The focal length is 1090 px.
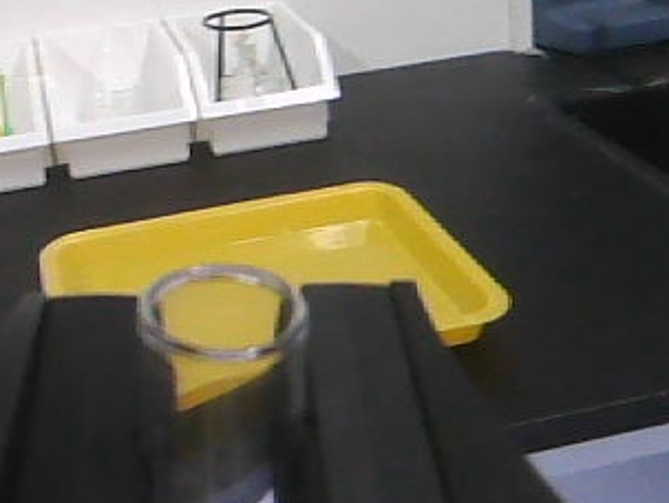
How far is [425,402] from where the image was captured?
102mm

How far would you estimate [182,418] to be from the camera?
4.21 inches

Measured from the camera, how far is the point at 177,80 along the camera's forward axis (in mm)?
1132

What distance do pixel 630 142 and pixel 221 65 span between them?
0.478m

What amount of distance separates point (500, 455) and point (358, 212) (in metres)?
0.893

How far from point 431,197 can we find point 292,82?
0.911 feet

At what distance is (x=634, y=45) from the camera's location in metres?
1.393

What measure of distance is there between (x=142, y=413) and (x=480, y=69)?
1312 millimetres

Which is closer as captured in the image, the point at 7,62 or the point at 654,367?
the point at 654,367

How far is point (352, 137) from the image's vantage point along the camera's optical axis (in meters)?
1.196

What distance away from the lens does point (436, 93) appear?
1.308 m

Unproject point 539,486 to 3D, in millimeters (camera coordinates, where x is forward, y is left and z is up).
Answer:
(92, -16, -18)

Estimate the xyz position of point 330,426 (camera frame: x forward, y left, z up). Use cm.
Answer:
(9.7, 0.0, -1.5)

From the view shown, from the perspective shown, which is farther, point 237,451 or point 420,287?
point 420,287

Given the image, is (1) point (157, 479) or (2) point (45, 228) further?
(2) point (45, 228)

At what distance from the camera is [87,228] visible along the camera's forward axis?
1.024m

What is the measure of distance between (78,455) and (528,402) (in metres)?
0.679

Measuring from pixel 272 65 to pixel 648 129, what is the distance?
0.437 m

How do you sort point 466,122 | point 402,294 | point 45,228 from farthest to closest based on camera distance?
point 466,122, point 45,228, point 402,294

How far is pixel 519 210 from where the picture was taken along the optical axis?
1.011 meters

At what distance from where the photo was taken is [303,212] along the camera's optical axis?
975 millimetres

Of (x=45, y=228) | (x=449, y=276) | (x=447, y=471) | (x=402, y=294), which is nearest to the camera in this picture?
(x=447, y=471)

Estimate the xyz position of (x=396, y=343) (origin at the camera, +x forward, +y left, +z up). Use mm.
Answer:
(110, -6, -9)
